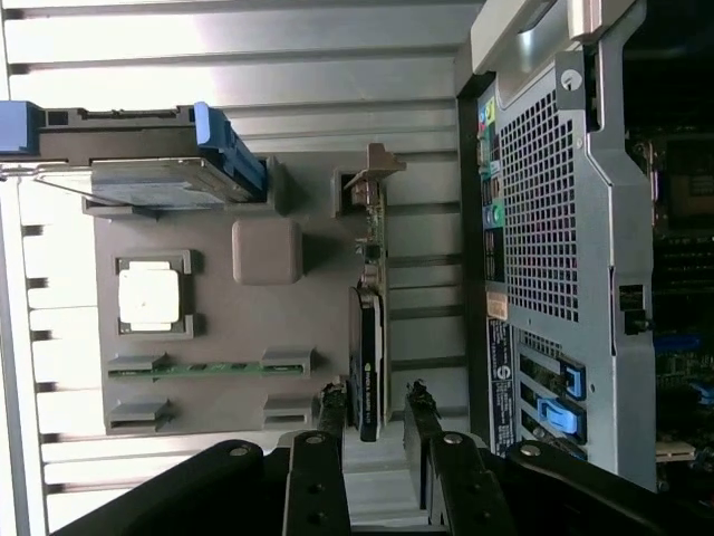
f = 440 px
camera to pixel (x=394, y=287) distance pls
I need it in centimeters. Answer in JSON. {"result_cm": 33.7}
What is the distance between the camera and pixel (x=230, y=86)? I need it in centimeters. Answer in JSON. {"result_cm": 32.7}
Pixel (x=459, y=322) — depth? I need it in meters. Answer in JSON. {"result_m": 0.338}
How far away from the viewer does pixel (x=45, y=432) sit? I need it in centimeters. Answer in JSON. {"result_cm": 33.4}
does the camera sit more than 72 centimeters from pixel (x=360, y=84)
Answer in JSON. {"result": false}
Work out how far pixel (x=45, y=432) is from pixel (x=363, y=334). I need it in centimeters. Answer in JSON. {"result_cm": 27.1}
